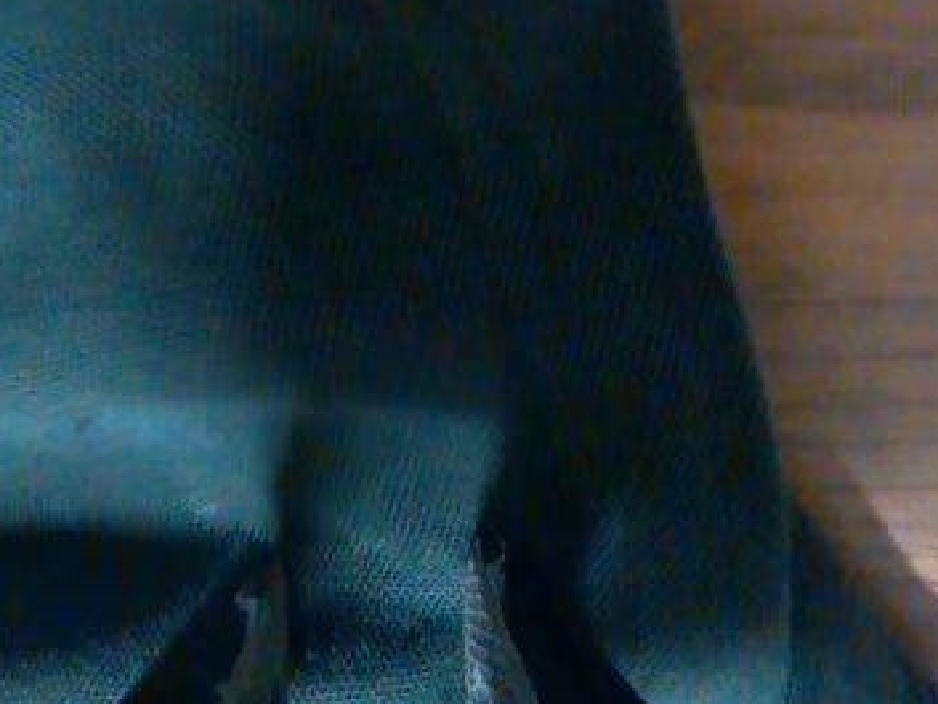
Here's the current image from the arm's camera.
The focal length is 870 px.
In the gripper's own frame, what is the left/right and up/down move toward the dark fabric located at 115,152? 0.9in to the left / 1.9in up
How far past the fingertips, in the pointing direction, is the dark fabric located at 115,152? 0.3in
